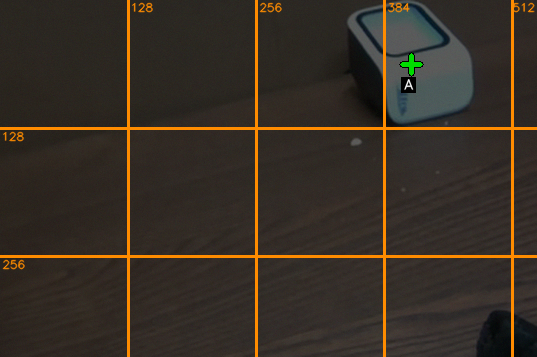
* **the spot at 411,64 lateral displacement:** Right: 20 centimetres.
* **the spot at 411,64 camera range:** 48 centimetres.
